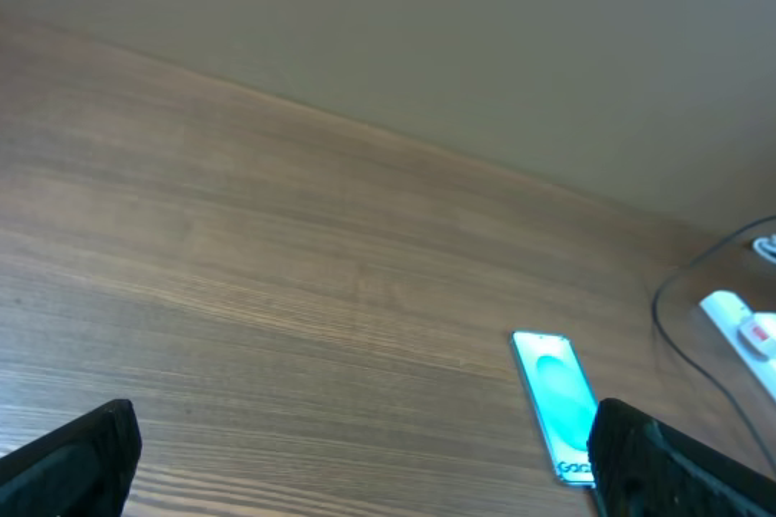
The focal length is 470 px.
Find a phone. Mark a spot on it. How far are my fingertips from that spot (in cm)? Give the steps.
Where the fingertips would meet: at (364, 424), depth ≈ 9.5 cm
Phone: at (558, 382), depth ≈ 43.6 cm
Ahead = object depth - fingertip depth = 43.6 - 9.5 = 34.1 cm
Right of the fingertips ≈ 17.9 cm
Down from the fingertips ≈ 8.2 cm
Straight-line distance = √(ahead² + right² + down²) = √(34.1² + 17.9² + 8.2²) = 39.4 cm
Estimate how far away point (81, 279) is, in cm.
36.1
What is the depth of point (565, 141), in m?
0.694
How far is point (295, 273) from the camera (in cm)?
43.5
